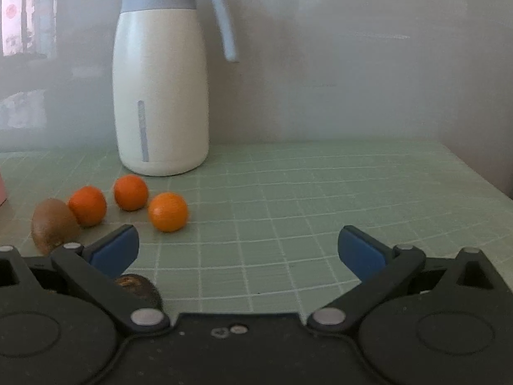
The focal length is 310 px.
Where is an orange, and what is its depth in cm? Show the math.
Location: (168, 212)
Edge pixels: (164, 192), (172, 232)
Span in the image = sqrt((172 - 164)^2 + (232 - 192)^2) = 41 px
Real span ≈ 4.0 cm
Depth = focal length * real span / span in the image = 310 * 4.0 / 41 = 30.2 cm
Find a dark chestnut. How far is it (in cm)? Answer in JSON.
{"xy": [141, 289], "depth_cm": 19.4}
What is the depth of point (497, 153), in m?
0.602
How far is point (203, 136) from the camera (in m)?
0.418
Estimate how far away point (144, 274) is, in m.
0.240
